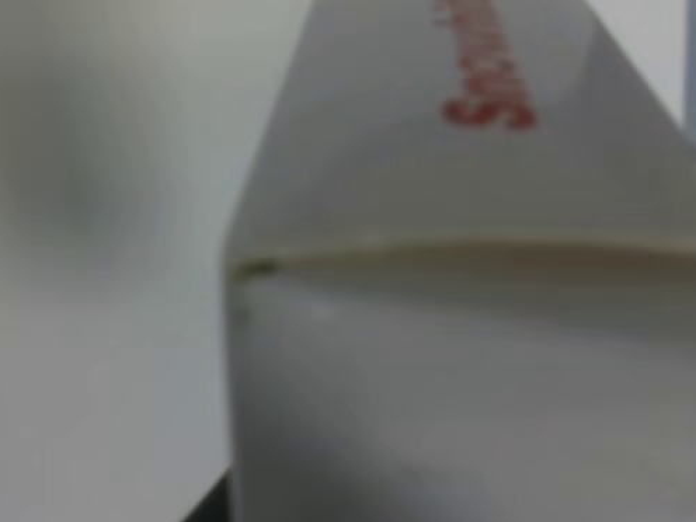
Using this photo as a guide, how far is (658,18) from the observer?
307 mm

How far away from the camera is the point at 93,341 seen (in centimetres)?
29.5

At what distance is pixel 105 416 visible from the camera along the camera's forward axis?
10.6 cm

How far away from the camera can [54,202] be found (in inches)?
11.03

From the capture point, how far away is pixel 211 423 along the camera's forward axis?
0.311 meters

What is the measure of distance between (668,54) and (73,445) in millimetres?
277

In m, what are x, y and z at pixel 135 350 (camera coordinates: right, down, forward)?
(-0.073, 0.030, 0.298)

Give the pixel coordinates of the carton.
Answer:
(490, 320)

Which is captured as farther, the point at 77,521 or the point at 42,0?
the point at 42,0

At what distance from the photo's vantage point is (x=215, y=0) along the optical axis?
275 mm

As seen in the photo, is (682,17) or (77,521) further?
(682,17)

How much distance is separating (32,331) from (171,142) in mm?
78

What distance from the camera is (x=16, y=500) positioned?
8.8 centimetres

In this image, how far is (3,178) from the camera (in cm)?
27.6

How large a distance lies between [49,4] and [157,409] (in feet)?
0.454

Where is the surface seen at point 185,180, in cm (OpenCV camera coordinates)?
(-5.4, -2.7, 28.7)

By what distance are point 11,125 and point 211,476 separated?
5.52 inches
